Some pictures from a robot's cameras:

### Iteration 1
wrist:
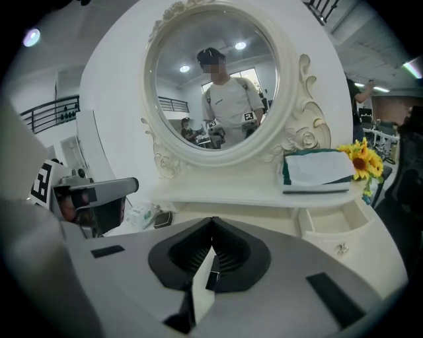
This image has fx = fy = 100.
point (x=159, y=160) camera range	16.8 inches
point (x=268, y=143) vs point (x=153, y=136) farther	point (x=153, y=136)

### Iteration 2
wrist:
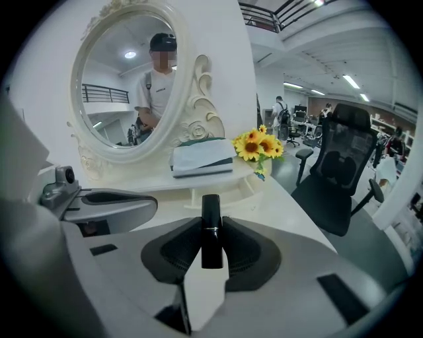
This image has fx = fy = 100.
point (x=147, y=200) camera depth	4.2 inches

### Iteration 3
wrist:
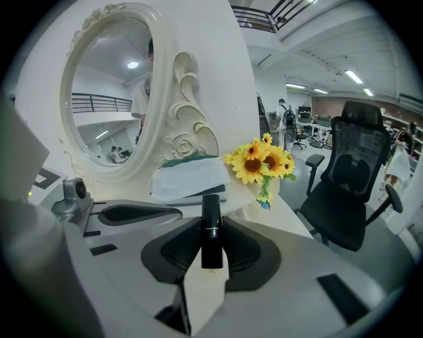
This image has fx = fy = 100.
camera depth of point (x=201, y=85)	8.5 inches
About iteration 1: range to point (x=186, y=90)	11.5 inches
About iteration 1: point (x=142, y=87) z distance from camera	11.5 inches
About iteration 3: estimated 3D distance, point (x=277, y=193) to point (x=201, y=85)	15.1 inches
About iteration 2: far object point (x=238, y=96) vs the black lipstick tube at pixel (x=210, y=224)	point (x=238, y=96)
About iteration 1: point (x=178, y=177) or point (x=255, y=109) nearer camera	point (x=255, y=109)
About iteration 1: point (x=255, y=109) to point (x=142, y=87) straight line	17.5 inches
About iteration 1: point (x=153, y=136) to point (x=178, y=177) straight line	8.4 inches
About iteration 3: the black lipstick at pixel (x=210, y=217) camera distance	4.1 inches
